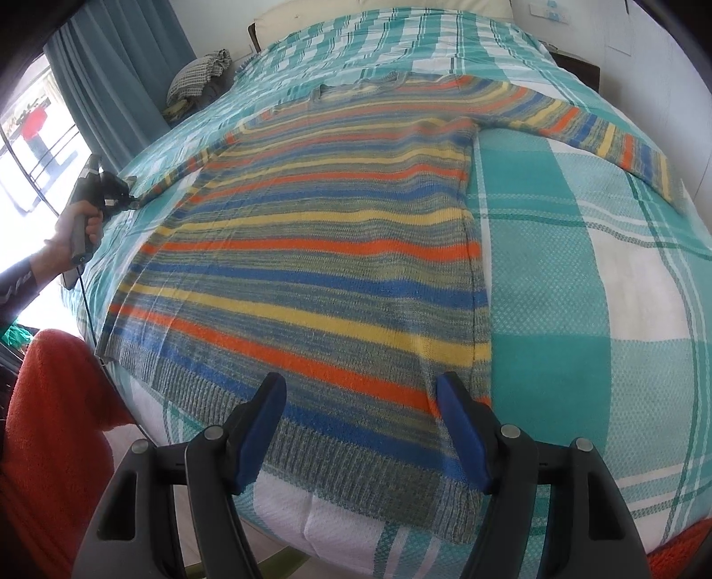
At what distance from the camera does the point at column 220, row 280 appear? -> 186 mm
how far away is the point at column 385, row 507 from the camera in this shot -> 100 mm
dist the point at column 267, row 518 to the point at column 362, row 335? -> 126 mm
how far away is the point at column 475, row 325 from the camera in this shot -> 124 mm
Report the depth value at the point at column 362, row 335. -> 137 mm
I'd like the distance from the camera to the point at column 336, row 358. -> 135 mm
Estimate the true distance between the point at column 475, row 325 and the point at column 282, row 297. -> 110 mm
